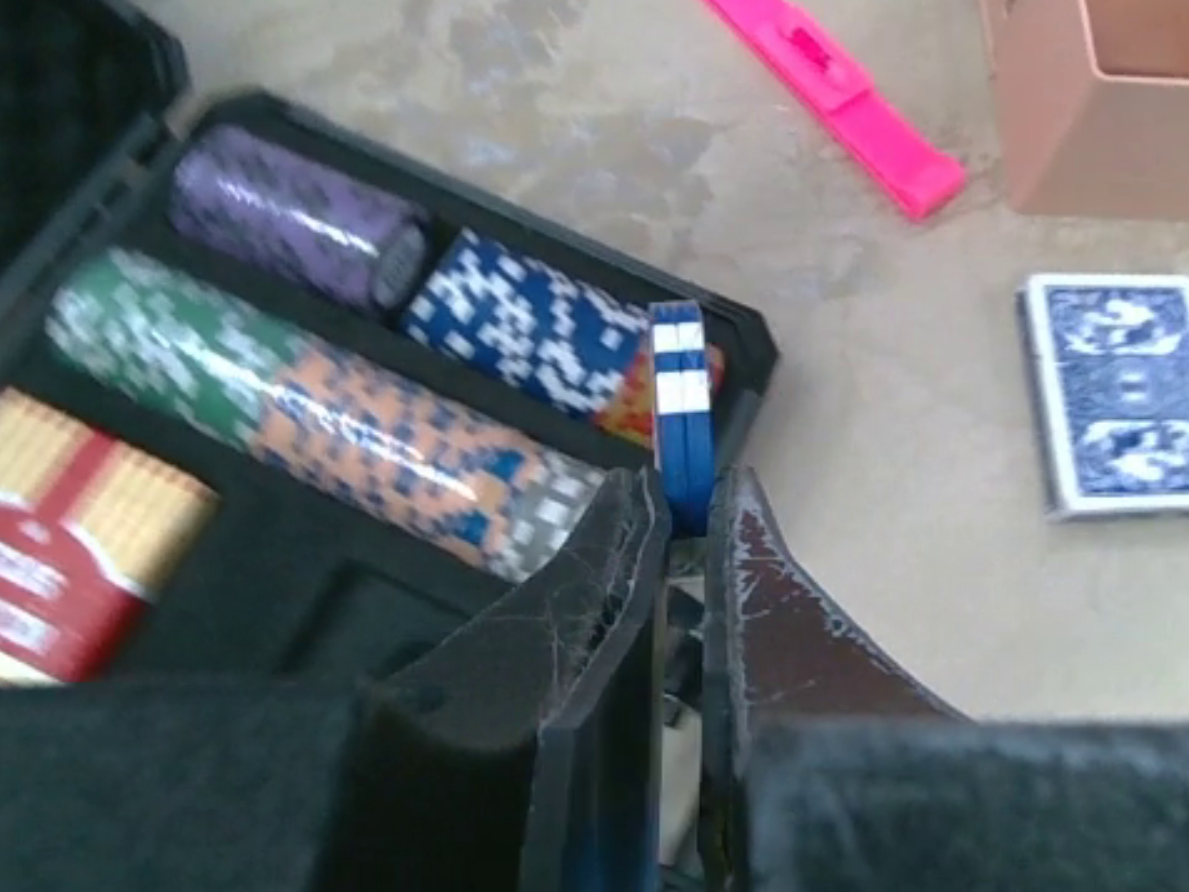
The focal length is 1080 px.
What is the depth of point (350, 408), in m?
0.297
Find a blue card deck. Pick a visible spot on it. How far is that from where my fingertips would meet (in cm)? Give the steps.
Where the fingertips would meet: pixel (694, 494), depth ≈ 14.8 cm
Blue card deck: pixel (1120, 358), depth ≈ 38.9 cm
Forward = object depth − fingertip depth = 38.9 − 14.8 = 24.1 cm
Right of the fingertips ≈ 14.2 cm
Down from the fingertips ≈ -0.8 cm
Distance = √(forward² + right² + down²) = √(24.1² + 14.2² + (-0.8)²) = 28.0 cm
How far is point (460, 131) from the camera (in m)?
0.421
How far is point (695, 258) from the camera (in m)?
0.408
